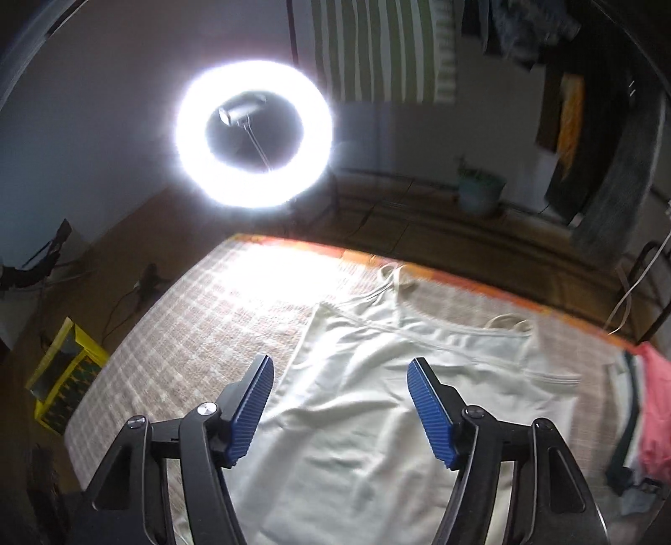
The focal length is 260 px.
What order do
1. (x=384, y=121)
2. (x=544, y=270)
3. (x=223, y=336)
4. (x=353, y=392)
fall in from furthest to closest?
(x=384, y=121)
(x=544, y=270)
(x=223, y=336)
(x=353, y=392)

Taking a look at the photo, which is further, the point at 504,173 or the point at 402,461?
the point at 504,173

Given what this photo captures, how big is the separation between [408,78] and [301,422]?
752 millimetres

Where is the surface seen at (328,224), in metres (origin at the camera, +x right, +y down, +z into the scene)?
(-0.036, -0.270, 1.052)

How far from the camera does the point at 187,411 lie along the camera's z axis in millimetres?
252

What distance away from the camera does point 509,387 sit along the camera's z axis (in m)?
0.217

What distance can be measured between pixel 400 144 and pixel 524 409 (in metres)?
1.211

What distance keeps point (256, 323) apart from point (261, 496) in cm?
22.4

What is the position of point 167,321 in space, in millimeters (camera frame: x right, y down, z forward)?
(-289, 55, 367)

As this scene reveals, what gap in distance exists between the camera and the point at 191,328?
1.134ft

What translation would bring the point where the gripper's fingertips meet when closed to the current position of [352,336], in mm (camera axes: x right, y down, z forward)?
(16, 18, 166)

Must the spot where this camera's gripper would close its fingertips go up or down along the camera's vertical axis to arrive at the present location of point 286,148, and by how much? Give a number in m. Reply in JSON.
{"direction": "up", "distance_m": 0.265}

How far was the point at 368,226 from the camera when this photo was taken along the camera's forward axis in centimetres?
102.2

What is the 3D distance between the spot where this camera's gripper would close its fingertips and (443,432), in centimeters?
6.9

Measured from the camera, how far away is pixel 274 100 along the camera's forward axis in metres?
0.299

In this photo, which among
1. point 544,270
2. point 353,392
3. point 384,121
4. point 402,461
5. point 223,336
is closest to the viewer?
point 402,461

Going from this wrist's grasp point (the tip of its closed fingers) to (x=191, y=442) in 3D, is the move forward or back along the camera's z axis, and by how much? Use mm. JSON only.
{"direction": "back", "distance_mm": 75}

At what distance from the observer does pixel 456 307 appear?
32.9 centimetres

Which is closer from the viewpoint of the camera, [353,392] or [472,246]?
[353,392]

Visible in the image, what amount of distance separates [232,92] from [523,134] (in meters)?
1.134

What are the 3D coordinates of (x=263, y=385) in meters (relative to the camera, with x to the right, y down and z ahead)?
(-0.031, 0.039, 0.097)

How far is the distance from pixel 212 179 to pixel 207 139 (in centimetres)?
7.4

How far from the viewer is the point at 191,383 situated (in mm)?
279

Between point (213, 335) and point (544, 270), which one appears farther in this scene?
point (544, 270)

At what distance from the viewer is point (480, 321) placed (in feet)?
1.002

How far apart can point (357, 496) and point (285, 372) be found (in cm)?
15.5

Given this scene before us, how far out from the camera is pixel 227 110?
285 millimetres
